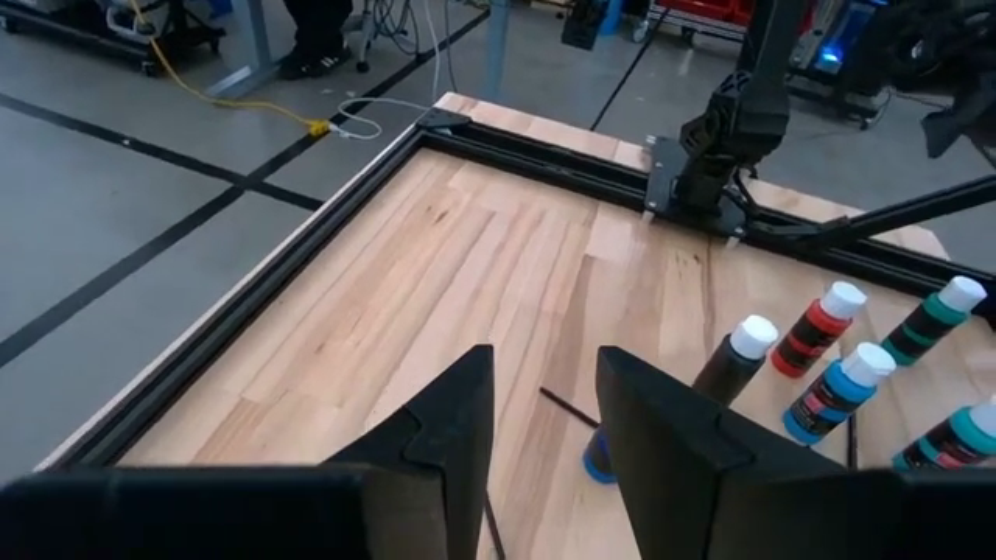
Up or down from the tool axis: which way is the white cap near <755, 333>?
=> down
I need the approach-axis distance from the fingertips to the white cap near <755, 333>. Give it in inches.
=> 9.4 in
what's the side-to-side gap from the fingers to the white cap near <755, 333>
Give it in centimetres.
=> right 17.5 cm
